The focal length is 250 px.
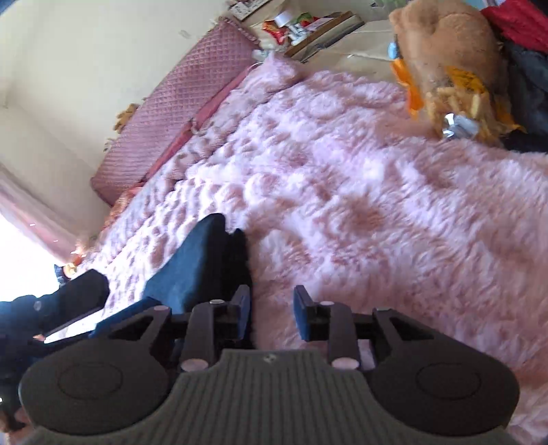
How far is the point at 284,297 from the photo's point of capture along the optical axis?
0.186m

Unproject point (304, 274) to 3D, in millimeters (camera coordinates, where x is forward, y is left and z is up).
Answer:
(182, -24, -32)

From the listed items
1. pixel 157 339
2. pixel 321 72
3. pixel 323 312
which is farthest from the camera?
pixel 321 72

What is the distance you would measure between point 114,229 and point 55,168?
1.258m

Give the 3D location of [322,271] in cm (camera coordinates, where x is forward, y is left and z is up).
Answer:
(16.8, -3.3, -2.8)

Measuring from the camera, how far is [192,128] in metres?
1.611

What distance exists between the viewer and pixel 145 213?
0.950 metres

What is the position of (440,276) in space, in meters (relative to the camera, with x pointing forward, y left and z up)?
(0.113, -0.089, -0.025)

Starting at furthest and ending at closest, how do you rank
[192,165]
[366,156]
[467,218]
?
[192,165], [366,156], [467,218]

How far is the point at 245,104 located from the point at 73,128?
2.352 meters

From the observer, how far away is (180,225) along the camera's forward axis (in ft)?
1.819

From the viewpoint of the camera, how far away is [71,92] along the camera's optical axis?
5.399 feet

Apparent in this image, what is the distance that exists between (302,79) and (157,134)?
5.200ft

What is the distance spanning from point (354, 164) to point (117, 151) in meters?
2.363

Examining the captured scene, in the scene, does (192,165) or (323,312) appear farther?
(192,165)

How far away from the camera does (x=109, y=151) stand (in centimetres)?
195.7

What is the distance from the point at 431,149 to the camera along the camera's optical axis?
171 millimetres

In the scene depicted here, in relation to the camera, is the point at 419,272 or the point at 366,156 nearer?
the point at 419,272

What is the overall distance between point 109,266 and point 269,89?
109.7 centimetres

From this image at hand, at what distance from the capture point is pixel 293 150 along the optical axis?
0.299 metres

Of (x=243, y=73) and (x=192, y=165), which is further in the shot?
(x=243, y=73)

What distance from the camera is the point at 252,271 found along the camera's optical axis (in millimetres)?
239

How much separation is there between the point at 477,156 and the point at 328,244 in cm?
13.9
